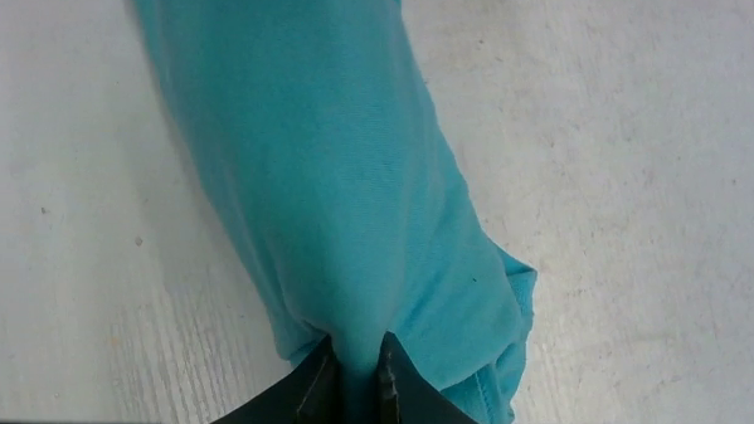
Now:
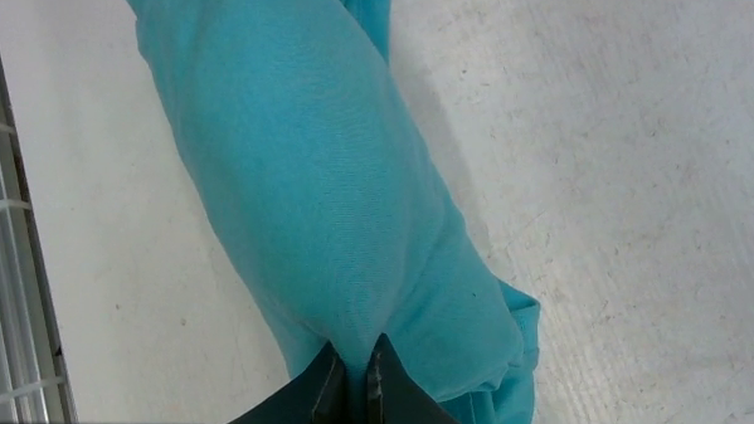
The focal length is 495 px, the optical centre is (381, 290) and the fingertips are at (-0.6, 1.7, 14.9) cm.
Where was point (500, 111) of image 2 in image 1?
[509, 87]
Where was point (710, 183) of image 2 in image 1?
[664, 189]
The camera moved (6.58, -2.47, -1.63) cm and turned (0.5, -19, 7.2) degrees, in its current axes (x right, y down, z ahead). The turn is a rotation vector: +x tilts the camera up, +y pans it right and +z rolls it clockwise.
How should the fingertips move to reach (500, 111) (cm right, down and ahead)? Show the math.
In image 1: (509, 87)
Lens distortion: small
Without the rotation = (509, 87) rotated by (-0.5, 19, -7.2) degrees = (674, 34)
Parallax in x = 674 - 500 = 174 px
Pixels from centre = 674 - 381 = 293 px
Depth = (focal length * move right - pixels from centre * move ahead) / parallax = (495 * 6.58 - 293 * (-1.63)) / 174 = (3257.1 - (-477.59)) / 174 = 3734.69 / 174 = 21.5 cm
Right of the camera = (x - centre x) * depth / focal length = (500 - 381) * 21.5 / 495 = 5.2 cm
Down from the camera = (y - centre y) * depth / focal length = (111 - 290) * 21.5 / 495 = -7.8 cm
Offset = (right, down, depth) - fingertips = (5.2, -7.8, 21.5) - (-0.6, 1.7, 14.9) = (5.8, -9.5, 6.6) cm
Between the fingers? no
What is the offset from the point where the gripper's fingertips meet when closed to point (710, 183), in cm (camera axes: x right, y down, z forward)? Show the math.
In image 1: (664, 189)
Lens distortion: small
Without the rotation = (664, 189) rotated by (-0.5, 19, -7.2) degrees = (921, 105)
Parallax in x = 921 - 710 = 211 px
Pixels from centre = 921 - 381 = 540 px
Depth = (focal length * move right - pixels from centre * move ahead) / parallax = (495 * 6.58 - 540 * (-1.63)) / 211 = (3257.1 - (-880.2)) / 211 = 4137.3 / 211 = 19.6 cm
Right of the camera ~ 13.2 cm
Down from the camera ~ -4.3 cm
Offset = (right, down, depth) - fingertips = (13.2, -4.3, 19.6) - (-0.6, 1.7, 14.9) = (13.8, -6.0, 4.7) cm
Between the fingers? no
